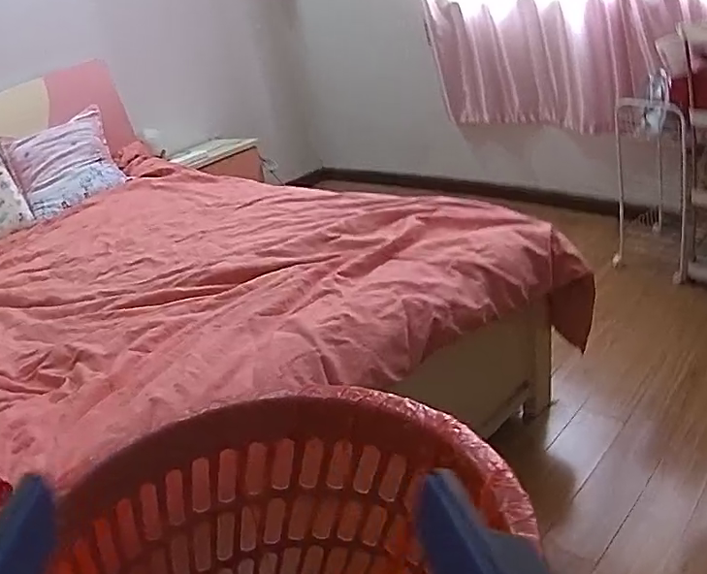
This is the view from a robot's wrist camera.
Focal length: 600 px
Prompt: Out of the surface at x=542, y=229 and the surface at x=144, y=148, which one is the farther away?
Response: the surface at x=144, y=148

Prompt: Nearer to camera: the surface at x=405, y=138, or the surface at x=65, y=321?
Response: the surface at x=65, y=321

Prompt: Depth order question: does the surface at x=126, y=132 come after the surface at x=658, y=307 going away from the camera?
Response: yes

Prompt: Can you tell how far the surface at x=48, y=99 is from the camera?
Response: around 2.20 meters

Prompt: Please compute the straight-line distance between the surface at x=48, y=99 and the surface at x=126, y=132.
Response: around 0.39 meters

